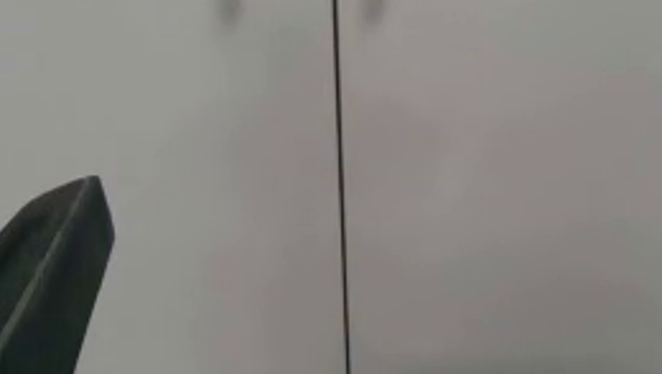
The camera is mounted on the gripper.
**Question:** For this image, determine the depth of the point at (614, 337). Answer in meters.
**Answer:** 0.656

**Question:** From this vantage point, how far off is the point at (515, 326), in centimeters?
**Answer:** 65.0

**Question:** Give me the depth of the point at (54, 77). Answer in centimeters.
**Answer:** 51.5

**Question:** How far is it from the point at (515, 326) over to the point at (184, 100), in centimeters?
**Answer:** 31.4

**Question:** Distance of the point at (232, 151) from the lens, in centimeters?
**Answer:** 54.7

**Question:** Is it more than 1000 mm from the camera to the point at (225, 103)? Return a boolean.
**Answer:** False

